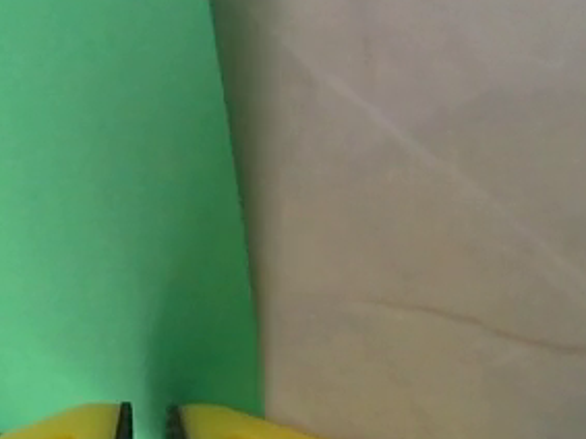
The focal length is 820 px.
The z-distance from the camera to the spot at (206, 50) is 3 inches.
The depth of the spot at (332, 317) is 3 inches.
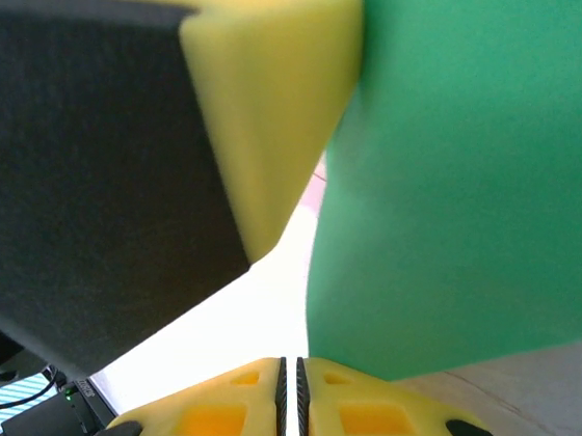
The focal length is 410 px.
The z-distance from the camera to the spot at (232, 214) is 2 inches.
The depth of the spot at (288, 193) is 2 inches.
